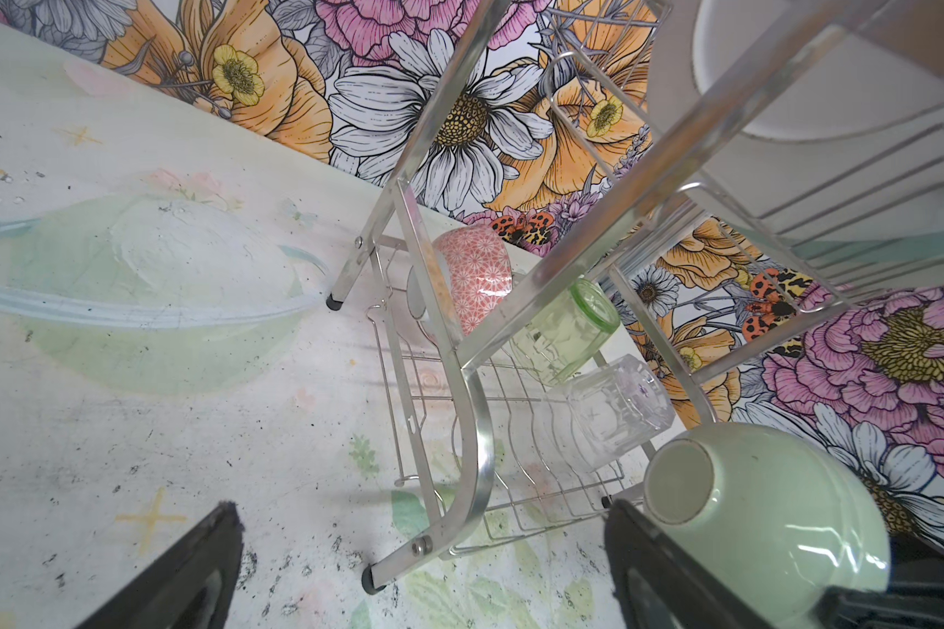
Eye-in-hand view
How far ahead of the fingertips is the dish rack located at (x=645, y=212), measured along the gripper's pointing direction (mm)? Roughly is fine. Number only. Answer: 73
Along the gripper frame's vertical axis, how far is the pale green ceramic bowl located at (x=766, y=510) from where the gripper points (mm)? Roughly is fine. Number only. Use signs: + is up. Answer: -84
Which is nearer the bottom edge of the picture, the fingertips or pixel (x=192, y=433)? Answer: the fingertips
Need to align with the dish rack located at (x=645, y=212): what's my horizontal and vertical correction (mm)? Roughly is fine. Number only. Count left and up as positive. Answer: (-81, +58)
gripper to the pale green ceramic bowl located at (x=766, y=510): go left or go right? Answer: right
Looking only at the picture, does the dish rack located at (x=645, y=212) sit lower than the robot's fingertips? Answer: no
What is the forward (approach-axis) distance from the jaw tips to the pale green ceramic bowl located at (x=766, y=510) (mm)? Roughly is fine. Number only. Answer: 66
